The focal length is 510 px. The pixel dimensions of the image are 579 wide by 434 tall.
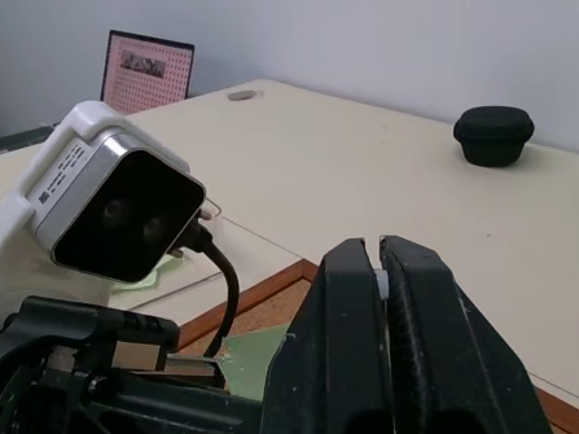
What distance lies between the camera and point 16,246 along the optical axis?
14.9 centimetres

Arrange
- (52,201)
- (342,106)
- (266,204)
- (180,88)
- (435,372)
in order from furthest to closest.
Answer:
1. (180,88)
2. (342,106)
3. (266,204)
4. (52,201)
5. (435,372)

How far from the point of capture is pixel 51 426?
0.130 meters

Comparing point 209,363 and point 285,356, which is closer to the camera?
point 285,356

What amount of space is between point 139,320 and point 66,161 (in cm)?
5.1

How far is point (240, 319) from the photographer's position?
360 millimetres

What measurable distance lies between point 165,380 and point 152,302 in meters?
0.275

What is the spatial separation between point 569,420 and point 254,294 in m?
0.217

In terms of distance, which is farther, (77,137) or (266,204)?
(266,204)

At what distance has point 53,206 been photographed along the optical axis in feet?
0.491

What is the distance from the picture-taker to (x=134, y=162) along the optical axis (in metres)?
0.151

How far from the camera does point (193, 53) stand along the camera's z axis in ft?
3.299

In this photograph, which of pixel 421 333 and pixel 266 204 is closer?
pixel 421 333

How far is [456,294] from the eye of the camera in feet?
0.240

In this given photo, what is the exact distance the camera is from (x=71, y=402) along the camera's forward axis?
0.406 feet

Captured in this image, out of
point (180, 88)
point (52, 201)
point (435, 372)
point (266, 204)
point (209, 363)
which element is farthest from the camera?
point (180, 88)

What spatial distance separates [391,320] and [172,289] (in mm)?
356

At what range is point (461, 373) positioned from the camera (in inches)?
2.41

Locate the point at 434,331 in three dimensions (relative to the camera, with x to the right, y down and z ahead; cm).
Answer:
(1.9, 1.5, 6.7)

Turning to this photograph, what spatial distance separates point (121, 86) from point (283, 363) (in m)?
1.187

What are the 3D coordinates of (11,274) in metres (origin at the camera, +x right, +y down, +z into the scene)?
(-0.079, 0.016, 0.150)

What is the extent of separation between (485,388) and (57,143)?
0.138 m

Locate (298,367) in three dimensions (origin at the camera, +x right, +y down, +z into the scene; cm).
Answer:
(0.1, 1.9, 6.5)
